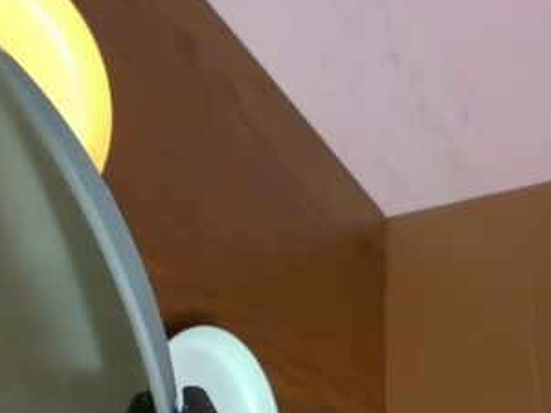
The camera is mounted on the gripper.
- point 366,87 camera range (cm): 73.5
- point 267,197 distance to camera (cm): 65.5
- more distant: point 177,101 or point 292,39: point 292,39
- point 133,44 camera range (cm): 51.9
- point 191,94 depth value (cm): 57.9
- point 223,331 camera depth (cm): 50.8
